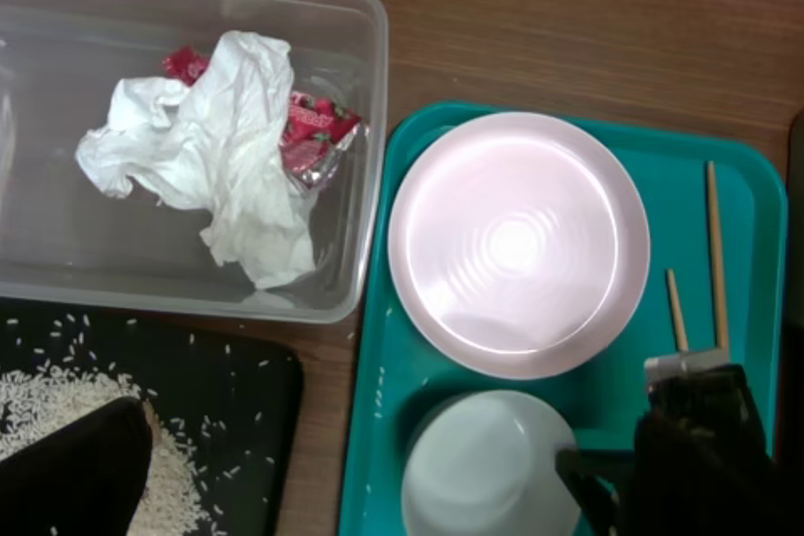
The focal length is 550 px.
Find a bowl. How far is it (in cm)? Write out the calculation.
Position in the image: (518, 250)
Edge pixels: (519, 113), (519, 377)
Size in pixels = 377 − 113 = 264 px
Actual size ≈ 18.7 cm
Distance = focal length × actual size ÷ size in pixels = 550 × 18.7 ÷ 264 = 39.0 cm
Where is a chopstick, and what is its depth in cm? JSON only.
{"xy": [712, 173], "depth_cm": 41.5}
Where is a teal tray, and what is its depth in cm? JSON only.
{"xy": [597, 394], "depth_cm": 39.7}
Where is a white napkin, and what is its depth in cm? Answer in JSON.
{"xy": [186, 139], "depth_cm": 34.7}
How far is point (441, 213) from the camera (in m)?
0.39
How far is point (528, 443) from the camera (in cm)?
37.4
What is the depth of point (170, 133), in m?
0.35
